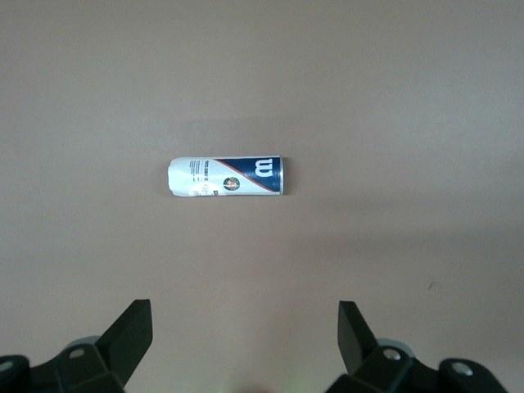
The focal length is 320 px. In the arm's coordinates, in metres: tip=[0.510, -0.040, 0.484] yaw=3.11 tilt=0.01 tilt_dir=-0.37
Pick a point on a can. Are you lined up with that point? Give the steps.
Can: at (195, 176)
Spot straight below the gripper: (262, 209)
Gap right in the picture ~ -0.117 m
Gap up in the picture ~ 0.072 m
Picture right, in the arm's axes = (cos(yaw), sin(yaw)) = (cos(3.11), sin(3.11)) = (-1.000, 0.032)
Picture up, in the arm's axes = (-sin(yaw), cos(yaw)) = (-0.032, -1.000)
Move = gap right * picture right + gap up * picture up = -0.117 * (-1.000, 0.032) + 0.072 * (-0.032, -1.000) = (0.115, -0.076) m
Target = tip + move = (0.510, -0.040) + (0.115, -0.076) = (0.625, -0.116) m
Distance to move = sqrt(0.115**2 + (-0.076)**2) = 0.138 m
Lined up (within 0.02 m)? 0.138 >= 0.02, so no
